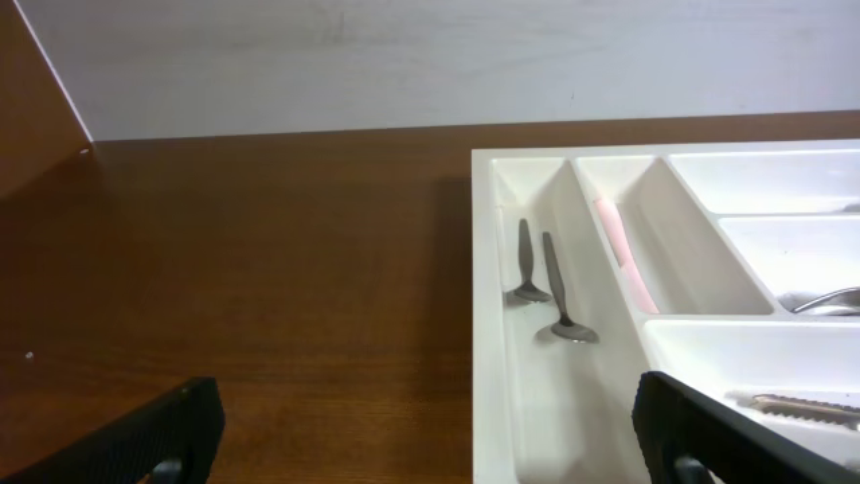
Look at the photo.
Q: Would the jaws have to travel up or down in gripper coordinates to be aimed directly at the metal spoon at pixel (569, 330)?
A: Down.
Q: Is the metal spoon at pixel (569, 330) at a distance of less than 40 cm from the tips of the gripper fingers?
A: Yep.
